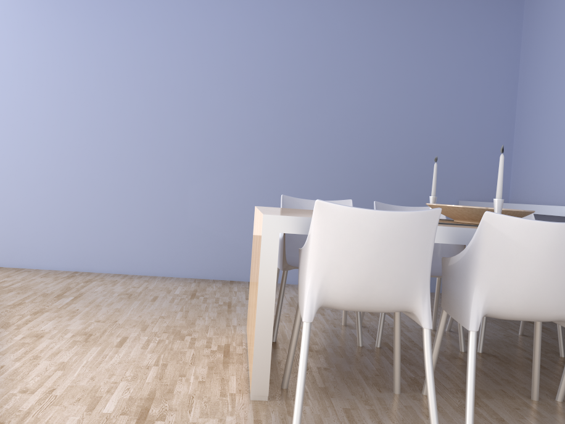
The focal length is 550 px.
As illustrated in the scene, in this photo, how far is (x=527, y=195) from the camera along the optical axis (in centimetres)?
468

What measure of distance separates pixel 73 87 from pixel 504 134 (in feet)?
12.5

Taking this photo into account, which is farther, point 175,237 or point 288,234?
point 175,237

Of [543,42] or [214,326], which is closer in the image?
[214,326]

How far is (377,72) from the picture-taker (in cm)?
483

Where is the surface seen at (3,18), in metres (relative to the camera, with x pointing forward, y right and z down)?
(4.56, -2.36, -1.64)

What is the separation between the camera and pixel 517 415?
7.13ft

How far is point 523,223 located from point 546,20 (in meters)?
3.40

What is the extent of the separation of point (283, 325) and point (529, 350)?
1.42 m

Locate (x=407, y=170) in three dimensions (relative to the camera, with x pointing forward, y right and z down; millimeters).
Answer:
(4893, 1112, -369)

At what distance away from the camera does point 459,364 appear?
2.80 meters

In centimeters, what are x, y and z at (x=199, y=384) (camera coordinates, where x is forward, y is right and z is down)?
(224, -34, 71)

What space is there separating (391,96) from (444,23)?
2.65ft

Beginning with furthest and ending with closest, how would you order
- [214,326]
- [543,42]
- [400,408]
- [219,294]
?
[543,42] > [219,294] > [214,326] > [400,408]

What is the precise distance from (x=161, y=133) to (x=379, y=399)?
3.20 meters

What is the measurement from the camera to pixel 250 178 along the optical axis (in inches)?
188

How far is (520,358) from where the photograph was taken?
299 centimetres

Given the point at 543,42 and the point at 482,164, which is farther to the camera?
the point at 482,164

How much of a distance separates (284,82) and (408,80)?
1098 millimetres

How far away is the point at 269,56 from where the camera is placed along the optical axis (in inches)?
187

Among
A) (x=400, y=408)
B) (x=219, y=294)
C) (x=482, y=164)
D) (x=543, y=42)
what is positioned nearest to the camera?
(x=400, y=408)

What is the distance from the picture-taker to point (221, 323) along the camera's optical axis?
328cm

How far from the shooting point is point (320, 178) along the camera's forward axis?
190 inches
